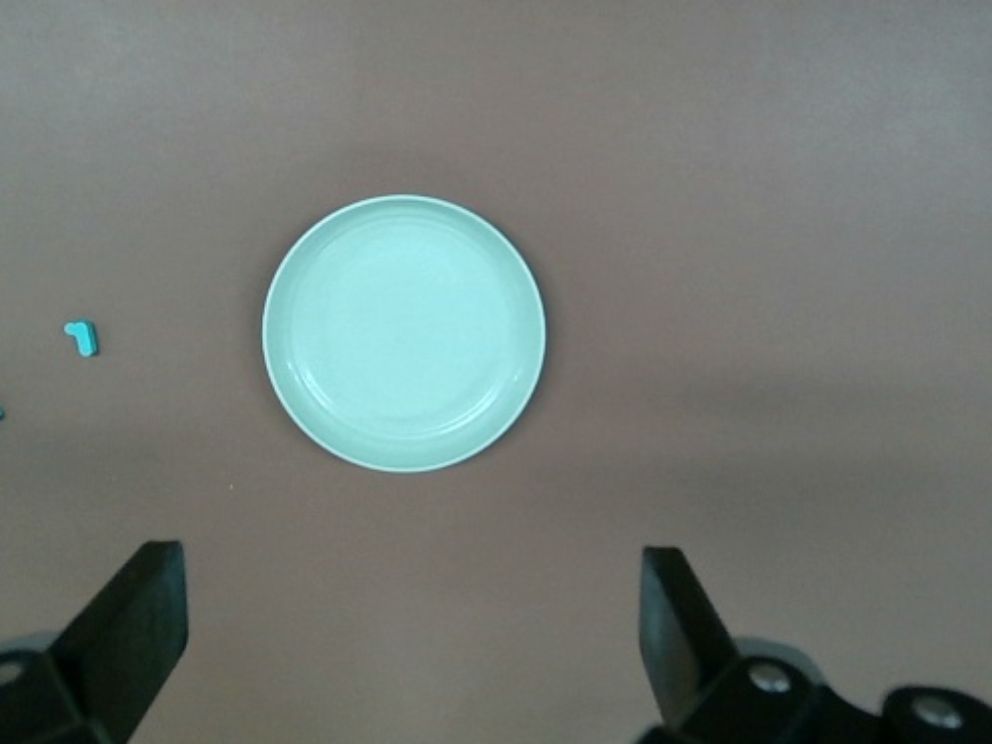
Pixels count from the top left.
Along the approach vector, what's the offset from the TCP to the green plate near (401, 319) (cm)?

About 40.1 cm.

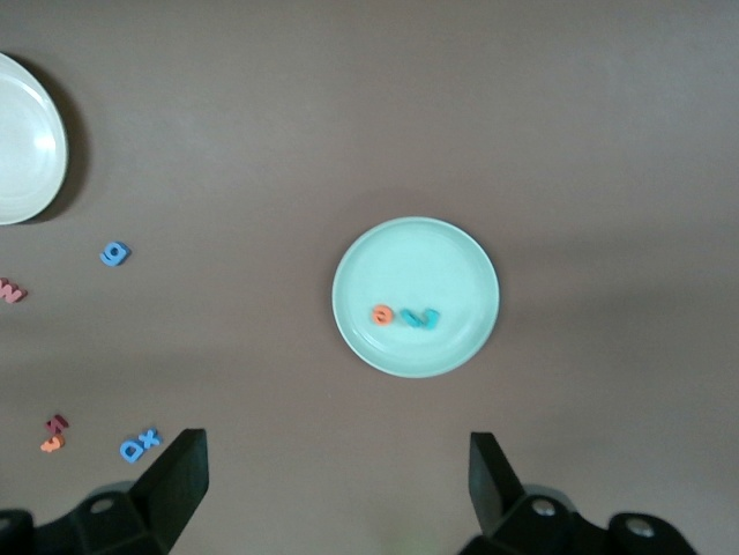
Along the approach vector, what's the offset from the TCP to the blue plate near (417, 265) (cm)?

About 38.6 cm.

